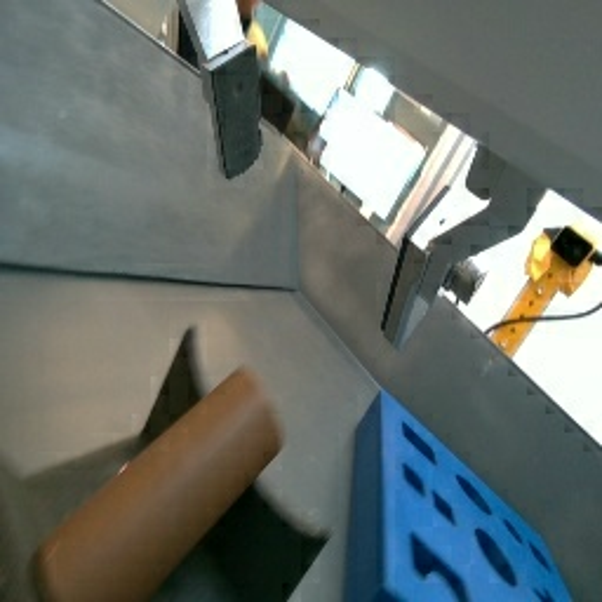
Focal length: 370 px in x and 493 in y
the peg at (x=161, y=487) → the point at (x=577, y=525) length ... 55.1 cm
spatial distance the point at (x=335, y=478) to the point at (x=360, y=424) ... 9.5 cm
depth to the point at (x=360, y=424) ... 43.7 cm
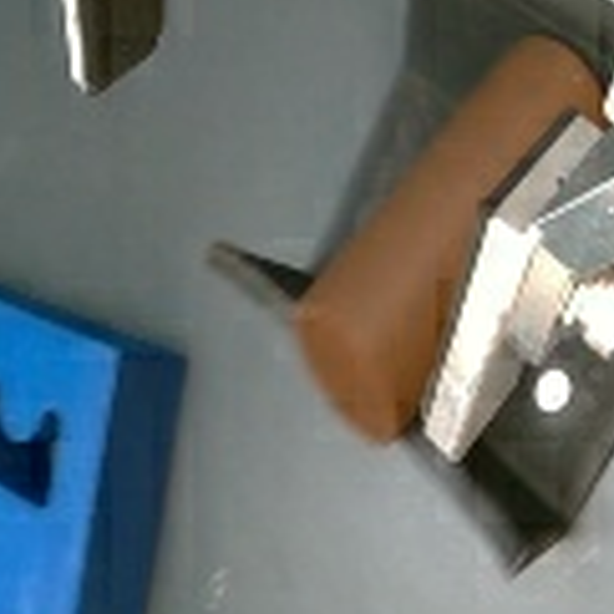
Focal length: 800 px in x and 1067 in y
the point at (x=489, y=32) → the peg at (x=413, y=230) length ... 7.6 cm
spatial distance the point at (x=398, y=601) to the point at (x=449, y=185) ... 13.0 cm
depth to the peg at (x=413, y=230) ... 22.5 cm
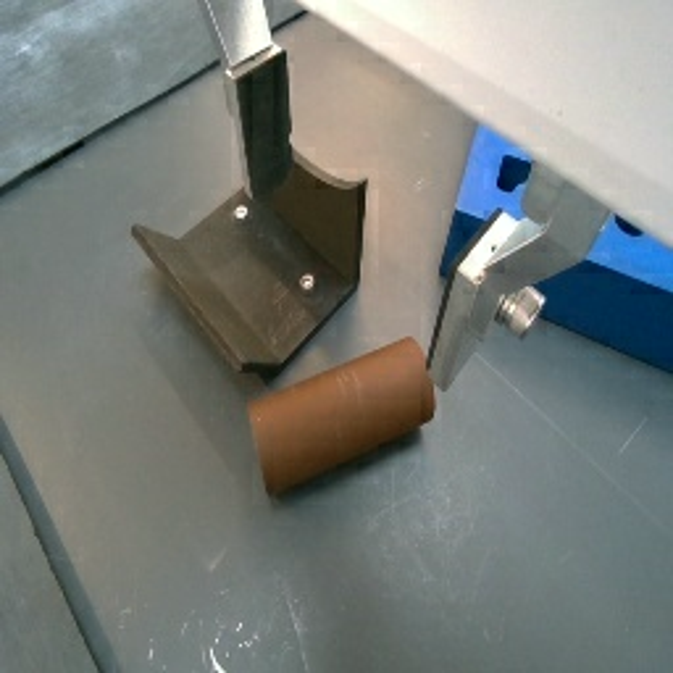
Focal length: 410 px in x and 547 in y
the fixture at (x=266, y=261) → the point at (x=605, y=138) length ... 25.9 cm
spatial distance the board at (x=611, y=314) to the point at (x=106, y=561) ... 32.5 cm
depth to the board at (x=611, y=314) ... 26.6 cm
